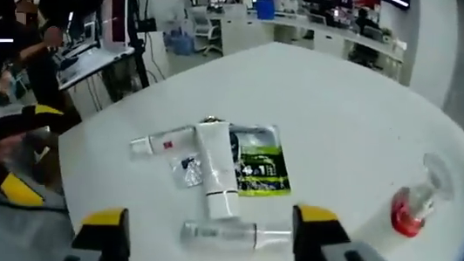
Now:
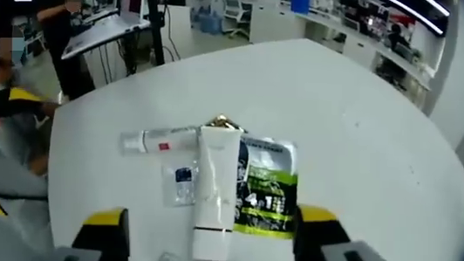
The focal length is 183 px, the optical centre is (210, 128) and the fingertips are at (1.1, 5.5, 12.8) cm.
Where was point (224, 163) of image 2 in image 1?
[219, 148]
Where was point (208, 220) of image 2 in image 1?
[216, 187]
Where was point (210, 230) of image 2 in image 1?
[221, 194]
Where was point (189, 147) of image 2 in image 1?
[189, 143]
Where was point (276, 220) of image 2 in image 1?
[271, 182]
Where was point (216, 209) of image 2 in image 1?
[221, 178]
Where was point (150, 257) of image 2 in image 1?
[172, 228]
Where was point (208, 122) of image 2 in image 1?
[200, 121]
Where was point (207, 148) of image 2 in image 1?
[203, 139]
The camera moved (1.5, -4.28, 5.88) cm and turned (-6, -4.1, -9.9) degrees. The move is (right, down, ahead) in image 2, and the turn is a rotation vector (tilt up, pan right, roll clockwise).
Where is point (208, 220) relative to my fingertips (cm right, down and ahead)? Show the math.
In image 1: (216, 187)
Lens distortion: too large to triangulate
Depth by eye ≈ 17.1 cm
Right of the camera ≈ -0.2 cm
Down from the camera ≈ 9.5 cm
From the fingertips = (right, down, depth) − fingertips = (-0.2, 9.5, 17.1) − (1.1, 5.5, 12.8) = (-1.3, 4.0, 4.3) cm
Would closing now pinch that exact spot? no
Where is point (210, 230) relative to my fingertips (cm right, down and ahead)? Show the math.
In image 1: (221, 194)
Lens distortion: too large to triangulate
Depth by eye ≈ 16.3 cm
Right of the camera ≈ 0.0 cm
Down from the camera ≈ 10.3 cm
From the fingertips = (right, down, depth) − fingertips = (0.0, 10.3, 16.3) − (1.1, 5.5, 12.8) = (-1.1, 4.8, 3.5) cm
Would closing now pinch that exact spot? no
